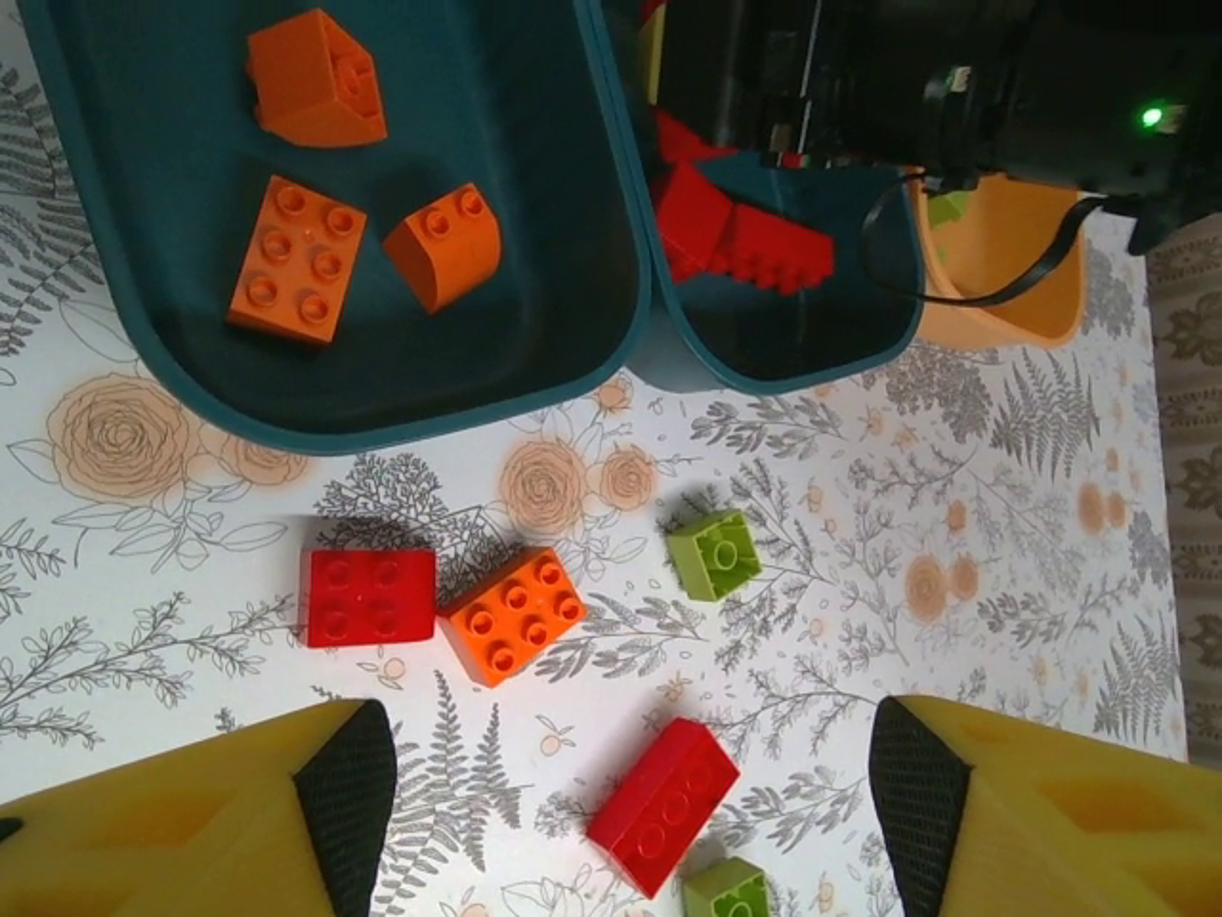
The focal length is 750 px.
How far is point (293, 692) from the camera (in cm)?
25.0
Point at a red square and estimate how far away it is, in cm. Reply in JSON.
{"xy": [367, 598], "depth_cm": 24.7}
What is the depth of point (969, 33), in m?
0.23
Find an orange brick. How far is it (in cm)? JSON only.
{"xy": [518, 616], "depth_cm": 27.6}
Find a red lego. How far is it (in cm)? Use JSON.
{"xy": [663, 805], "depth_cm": 29.9}
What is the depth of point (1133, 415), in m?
0.61
